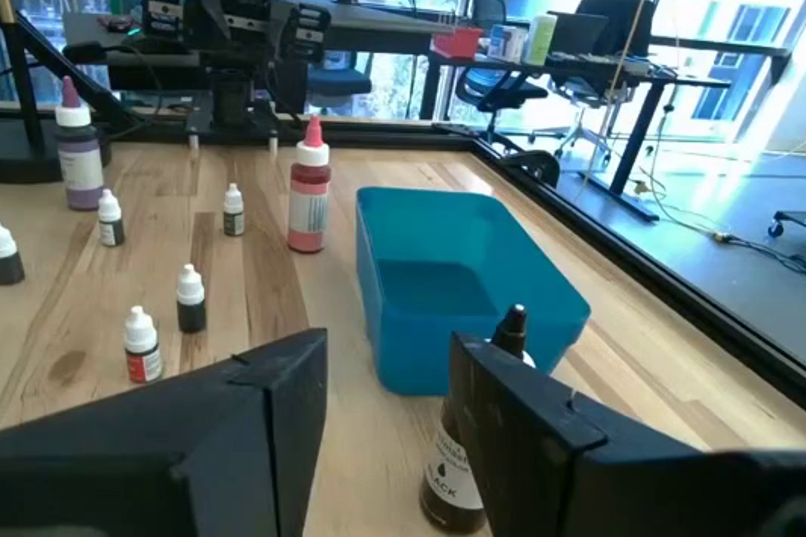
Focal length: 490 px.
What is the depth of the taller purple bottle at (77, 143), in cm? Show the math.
True size: about 11.6 cm
Opposite edges: (71, 81), (85, 209)
Size in pixels = sqrt((85 - 71)^2 + (209 - 81)^2) = 129 px
Distance from the camera = focal length * true size / size in pixels = 490 * 11.6 / 129 = 44.1 cm
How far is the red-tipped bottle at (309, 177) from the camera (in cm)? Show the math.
True size: about 11.7 cm
Opposite edges: (306, 252), (313, 116)
Size in pixels = sqrt((313 - 306)^2 + (252 - 116)^2) = 136 px
Distance from the camera = focal length * true size / size in pixels = 490 * 11.7 / 136 = 42.2 cm
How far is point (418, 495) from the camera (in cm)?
24.5
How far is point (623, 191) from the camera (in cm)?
317.7
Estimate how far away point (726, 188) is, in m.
3.396
